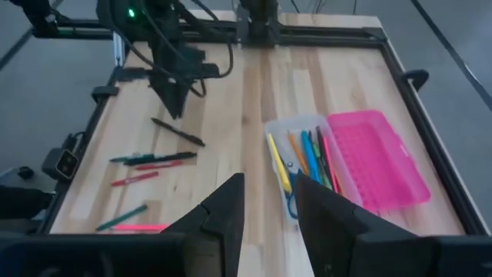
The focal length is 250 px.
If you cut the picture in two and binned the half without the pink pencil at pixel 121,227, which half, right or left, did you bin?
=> Right.
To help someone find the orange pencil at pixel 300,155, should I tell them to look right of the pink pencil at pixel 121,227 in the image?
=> Yes.
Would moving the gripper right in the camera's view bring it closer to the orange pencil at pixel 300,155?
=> Yes.
